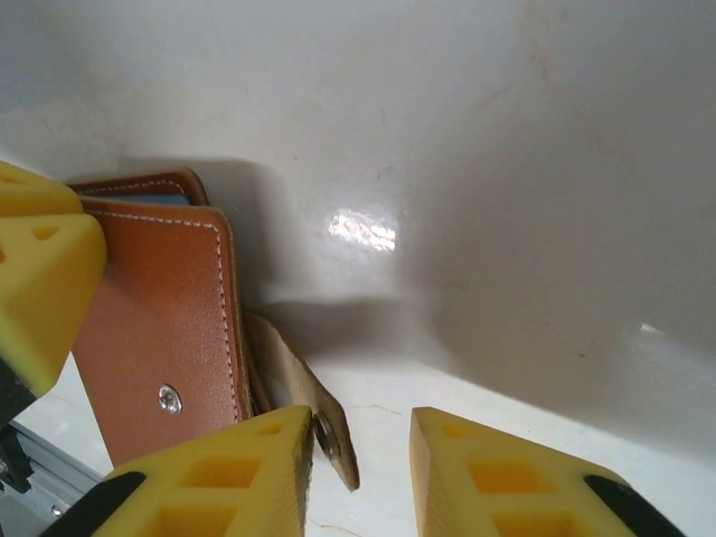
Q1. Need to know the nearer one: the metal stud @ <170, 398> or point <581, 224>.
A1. Looks like point <581, 224>.

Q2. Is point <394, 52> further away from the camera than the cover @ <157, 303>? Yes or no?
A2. No

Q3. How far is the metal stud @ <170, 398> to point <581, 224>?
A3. About 11.4 cm, straight-line.

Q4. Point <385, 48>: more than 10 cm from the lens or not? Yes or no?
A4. No

